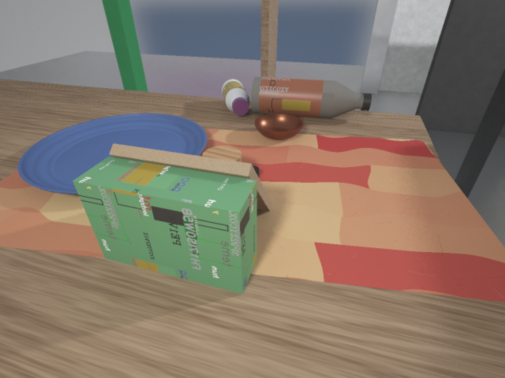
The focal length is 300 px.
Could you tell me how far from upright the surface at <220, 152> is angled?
About 90 deg
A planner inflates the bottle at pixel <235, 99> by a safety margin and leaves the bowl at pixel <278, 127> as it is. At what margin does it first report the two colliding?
About 51 millimeters
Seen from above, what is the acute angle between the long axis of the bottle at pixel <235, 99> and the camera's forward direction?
About 11 deg
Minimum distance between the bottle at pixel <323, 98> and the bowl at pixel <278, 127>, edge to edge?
About 28 millimeters
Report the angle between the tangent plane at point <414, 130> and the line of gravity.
About 90 deg
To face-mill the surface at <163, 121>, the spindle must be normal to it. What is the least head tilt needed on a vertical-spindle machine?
About 23 deg
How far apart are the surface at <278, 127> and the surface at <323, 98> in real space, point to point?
About 93 millimeters
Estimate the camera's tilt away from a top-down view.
About 56 deg
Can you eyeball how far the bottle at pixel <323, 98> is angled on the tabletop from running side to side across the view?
About 12 deg
